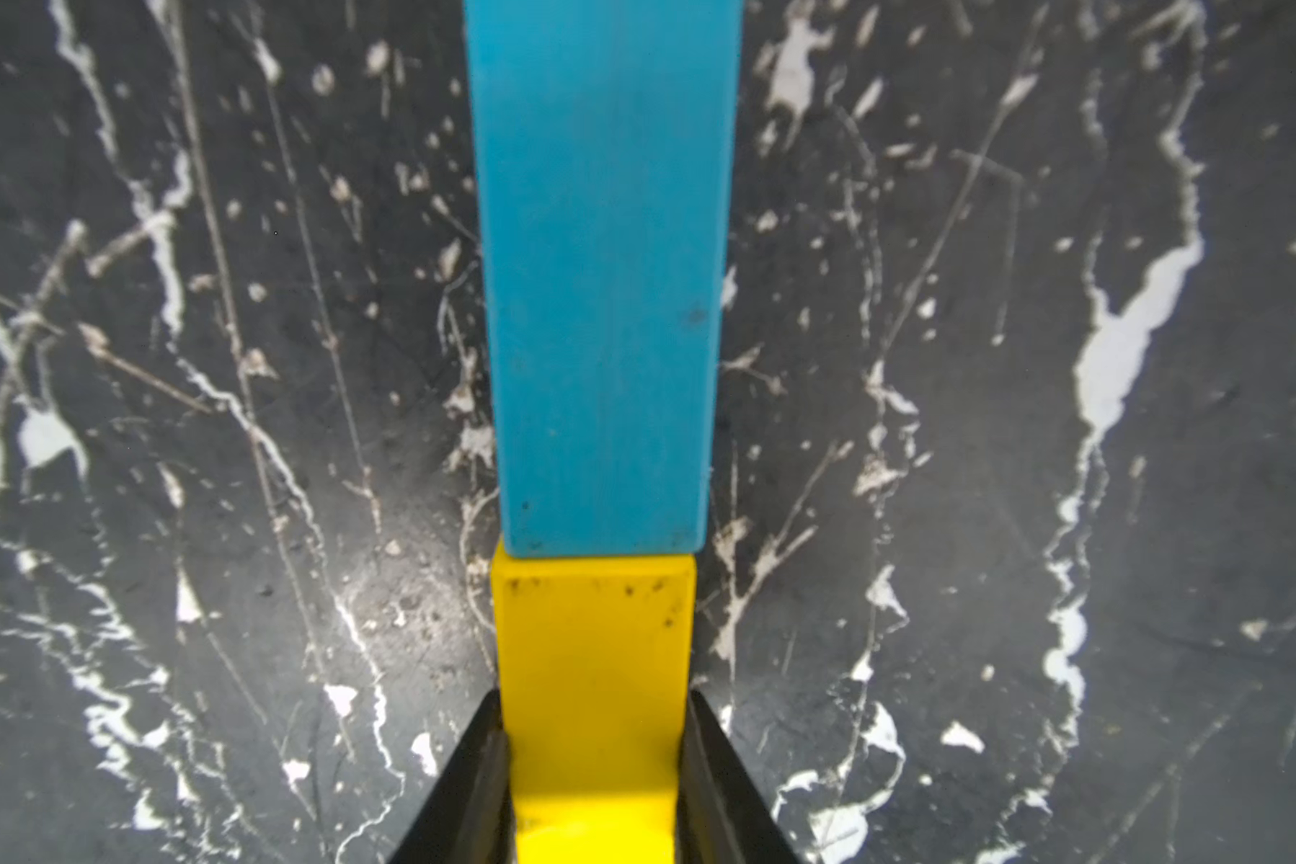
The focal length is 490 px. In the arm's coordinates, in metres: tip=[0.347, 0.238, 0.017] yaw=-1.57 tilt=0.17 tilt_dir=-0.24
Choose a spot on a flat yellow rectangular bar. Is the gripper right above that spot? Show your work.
Flat yellow rectangular bar: at (593, 644)
Spot straight below the gripper: (605, 713)
Gap right in the picture: about -0.003 m
Gap up in the picture: about 0.027 m
Picture right, in the arm's axes = (cos(yaw), sin(yaw)) = (cos(-1.57), sin(-1.57)) = (0.001, -1.000)
Picture up, in the arm's axes = (-sin(yaw), cos(yaw)) = (1.000, 0.001)
Move = gap right * picture right + gap up * picture up = -0.003 * (0.001, -1.000) + 0.027 * (1.000, 0.001) = (0.027, 0.003) m
Goal = tip + move = (0.347, 0.238) + (0.027, 0.003) = (0.374, 0.241) m
Distance to move = sqrt(0.027^2 + 0.003^2) = 0.027 m
Lined up (within 0.02 m)? 0.027 >= 0.02, so no
